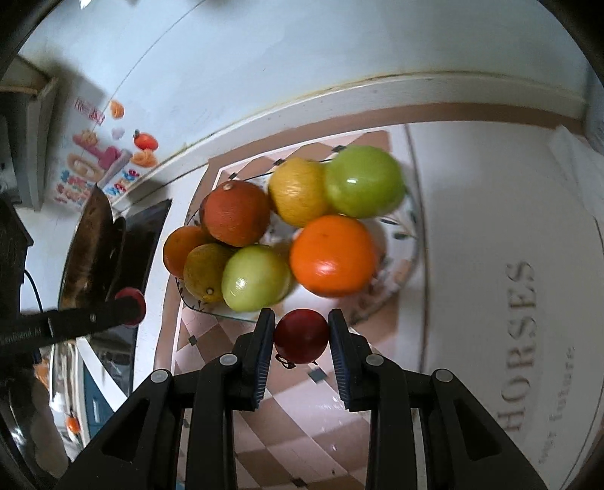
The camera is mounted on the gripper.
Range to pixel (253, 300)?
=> about 17.4 cm
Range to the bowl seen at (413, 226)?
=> about 15.5 cm
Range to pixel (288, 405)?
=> about 17.7 cm
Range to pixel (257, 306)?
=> about 17.8 cm
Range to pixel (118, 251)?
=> about 34.0 cm
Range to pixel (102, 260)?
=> about 30.1 cm
